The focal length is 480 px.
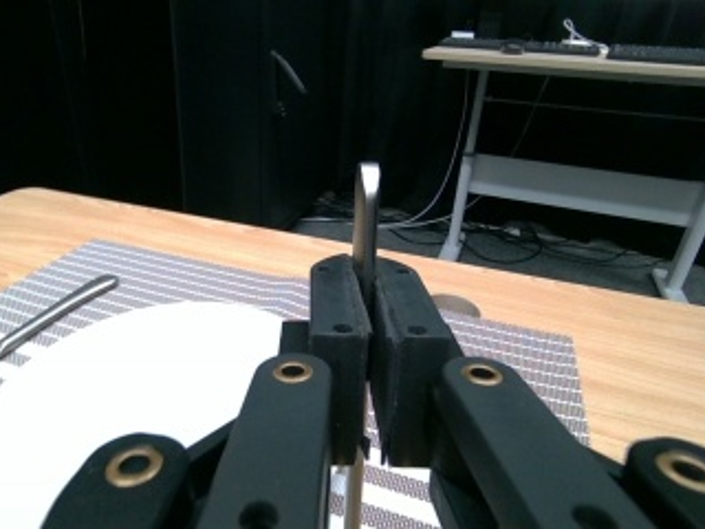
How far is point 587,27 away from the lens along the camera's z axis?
161.7cm

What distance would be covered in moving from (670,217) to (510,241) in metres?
0.538

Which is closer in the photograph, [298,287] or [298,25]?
[298,287]

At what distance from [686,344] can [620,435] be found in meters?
0.130

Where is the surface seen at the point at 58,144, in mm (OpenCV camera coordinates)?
(-870, -356, 1347)

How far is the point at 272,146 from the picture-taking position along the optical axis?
1553 mm

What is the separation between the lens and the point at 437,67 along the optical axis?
1848 millimetres

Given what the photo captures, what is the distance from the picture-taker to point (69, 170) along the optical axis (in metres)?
1.376

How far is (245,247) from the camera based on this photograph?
1.547ft

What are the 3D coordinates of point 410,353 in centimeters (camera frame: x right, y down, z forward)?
(0.9, 1.4, 7.8)

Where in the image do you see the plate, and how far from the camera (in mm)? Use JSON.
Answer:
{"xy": [126, 397], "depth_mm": 279}

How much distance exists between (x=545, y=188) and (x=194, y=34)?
122.7cm

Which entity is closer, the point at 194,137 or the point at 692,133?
the point at 194,137

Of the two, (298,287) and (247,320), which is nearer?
(247,320)

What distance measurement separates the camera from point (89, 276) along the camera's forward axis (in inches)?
16.02

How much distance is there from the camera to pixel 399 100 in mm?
1950

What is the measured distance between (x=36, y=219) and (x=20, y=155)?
1.012 meters

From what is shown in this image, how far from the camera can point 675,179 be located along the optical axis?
157.8cm
